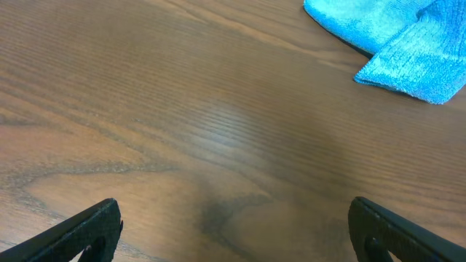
The end effector points straight at the blue cloth at <410, 31> after shifting 21.7cm to the right and 6.2cm up.
